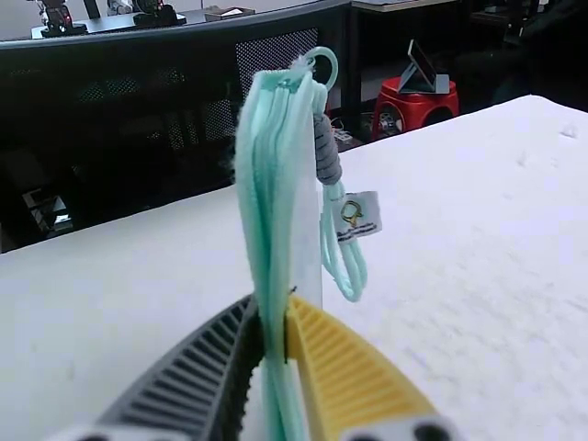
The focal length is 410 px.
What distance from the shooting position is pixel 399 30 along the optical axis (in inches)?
76.14

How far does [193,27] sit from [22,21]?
4.528 feet

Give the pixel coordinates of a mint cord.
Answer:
[322,147]

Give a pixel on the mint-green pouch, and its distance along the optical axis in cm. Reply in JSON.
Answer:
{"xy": [274, 175], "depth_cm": 12.1}

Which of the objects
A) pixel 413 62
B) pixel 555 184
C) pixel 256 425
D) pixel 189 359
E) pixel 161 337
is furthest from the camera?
pixel 413 62

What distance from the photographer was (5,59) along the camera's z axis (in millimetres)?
433

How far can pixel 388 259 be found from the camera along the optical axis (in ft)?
1.284

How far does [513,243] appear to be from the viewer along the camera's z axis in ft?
1.300

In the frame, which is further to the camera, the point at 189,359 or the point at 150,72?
the point at 150,72

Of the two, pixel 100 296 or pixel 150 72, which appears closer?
pixel 100 296

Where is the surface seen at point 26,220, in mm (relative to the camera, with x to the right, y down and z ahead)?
(-814, -3, 1269)

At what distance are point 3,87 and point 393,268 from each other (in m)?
0.462

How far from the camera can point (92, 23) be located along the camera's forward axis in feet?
3.745

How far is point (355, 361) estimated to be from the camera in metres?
0.097

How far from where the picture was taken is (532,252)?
38.5cm

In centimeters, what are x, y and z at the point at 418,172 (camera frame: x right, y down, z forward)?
(15.7, -6.1, 52.0)

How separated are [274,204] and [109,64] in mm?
440

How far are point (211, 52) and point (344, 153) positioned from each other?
0.710 ft

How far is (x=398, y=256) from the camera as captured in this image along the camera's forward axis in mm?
393
